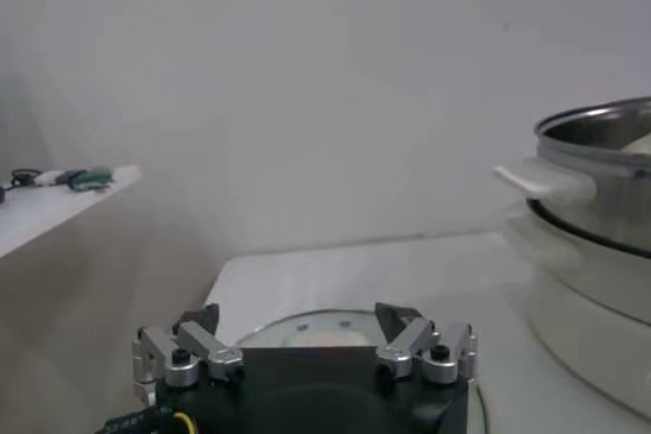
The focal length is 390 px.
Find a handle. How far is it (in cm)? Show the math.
Location: (544, 181)
Edge pixels: (501, 166), (593, 198)
Span in pixels = √((593 - 501)² + (198 - 166)²) = 97 px
True span ≈ 8.1 cm
Distance = focal length × true span / span in pixels = 390 × 8.1 / 97 = 32.6 cm
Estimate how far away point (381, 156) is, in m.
0.653
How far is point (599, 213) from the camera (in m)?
0.296
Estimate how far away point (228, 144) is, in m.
0.677
